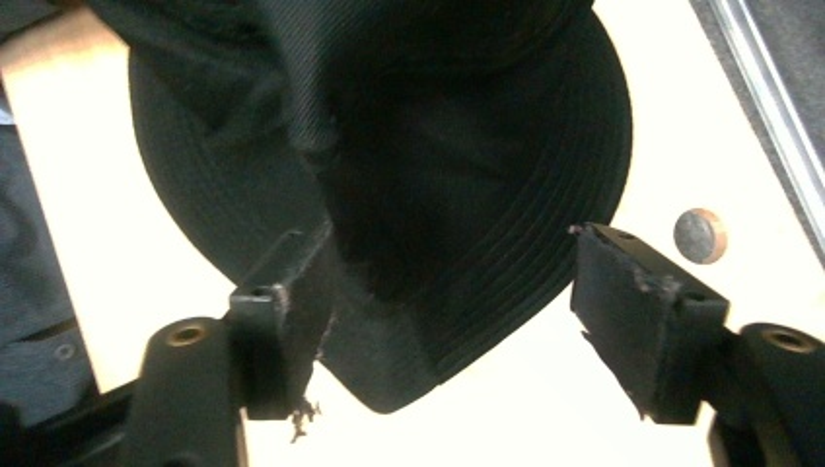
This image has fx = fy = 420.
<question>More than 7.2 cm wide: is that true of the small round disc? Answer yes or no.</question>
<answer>No.</answer>
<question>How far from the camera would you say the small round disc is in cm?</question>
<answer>About 35.9 cm.</answer>
